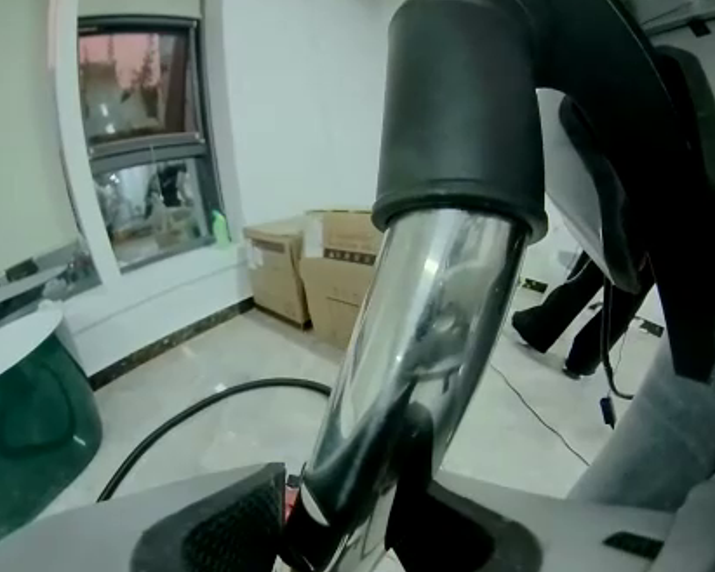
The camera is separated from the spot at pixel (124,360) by 1.0 m.
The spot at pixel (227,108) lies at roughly 1.3 m from the camera.
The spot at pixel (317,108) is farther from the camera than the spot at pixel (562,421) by 0.9 m.
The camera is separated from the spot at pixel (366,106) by 2.1 m.
